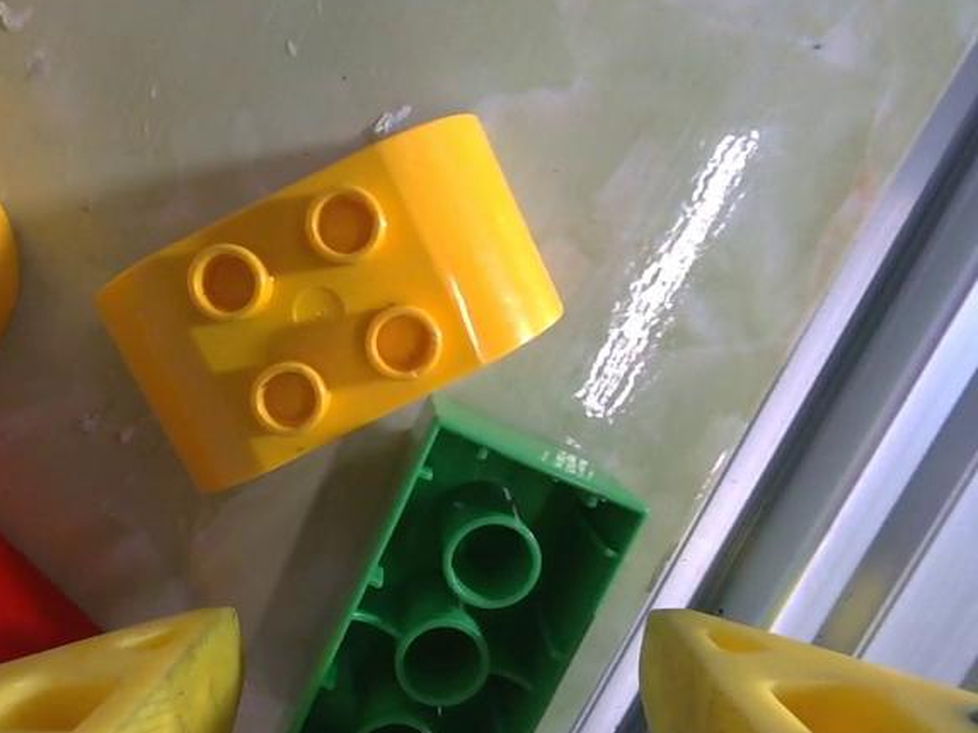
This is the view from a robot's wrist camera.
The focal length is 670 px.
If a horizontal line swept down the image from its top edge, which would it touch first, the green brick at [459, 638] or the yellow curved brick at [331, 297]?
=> The yellow curved brick.
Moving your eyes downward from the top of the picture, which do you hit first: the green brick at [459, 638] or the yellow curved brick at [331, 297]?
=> The yellow curved brick.
